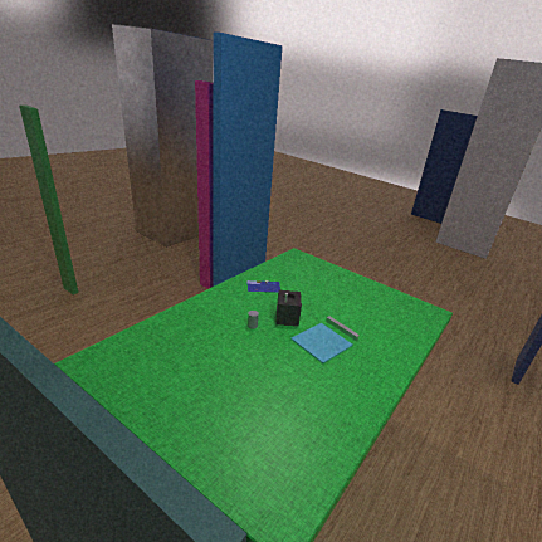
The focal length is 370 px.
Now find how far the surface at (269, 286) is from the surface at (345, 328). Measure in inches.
10

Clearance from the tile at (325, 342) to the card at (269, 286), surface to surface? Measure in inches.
6

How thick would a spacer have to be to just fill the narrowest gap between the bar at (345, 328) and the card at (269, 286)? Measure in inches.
6

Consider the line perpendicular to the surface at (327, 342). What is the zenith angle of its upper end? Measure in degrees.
0

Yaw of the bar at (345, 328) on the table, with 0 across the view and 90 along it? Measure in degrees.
49

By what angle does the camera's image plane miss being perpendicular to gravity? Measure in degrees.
62

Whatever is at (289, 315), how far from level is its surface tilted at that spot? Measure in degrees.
90

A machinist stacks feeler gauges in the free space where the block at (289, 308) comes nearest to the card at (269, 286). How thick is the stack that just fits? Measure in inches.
3

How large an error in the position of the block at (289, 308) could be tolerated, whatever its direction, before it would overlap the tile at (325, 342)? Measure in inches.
1

